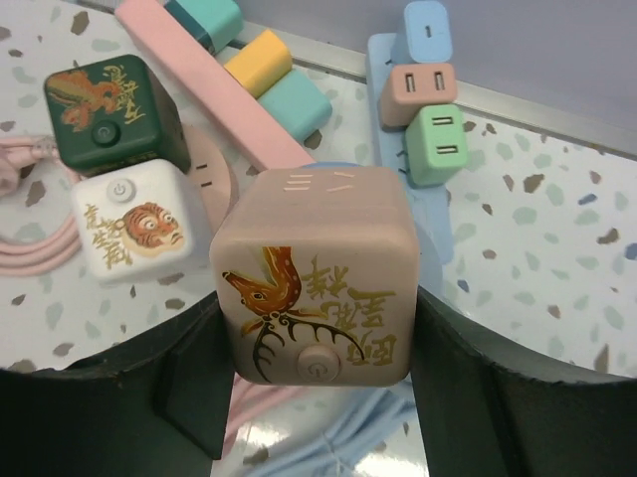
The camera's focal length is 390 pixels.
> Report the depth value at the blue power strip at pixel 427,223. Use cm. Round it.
I'd estimate 27 centimetres.
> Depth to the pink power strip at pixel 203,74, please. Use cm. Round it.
Approximately 25 centimetres.
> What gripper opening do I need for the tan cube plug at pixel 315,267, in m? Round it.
Approximately 0.05 metres.
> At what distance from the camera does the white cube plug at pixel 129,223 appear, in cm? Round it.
20 centimetres or so.
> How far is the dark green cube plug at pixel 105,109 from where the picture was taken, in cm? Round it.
The camera is 21 centimetres from the dark green cube plug at pixel 105,109.
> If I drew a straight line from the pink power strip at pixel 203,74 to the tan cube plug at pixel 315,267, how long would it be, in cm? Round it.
Estimated: 21 centimetres.
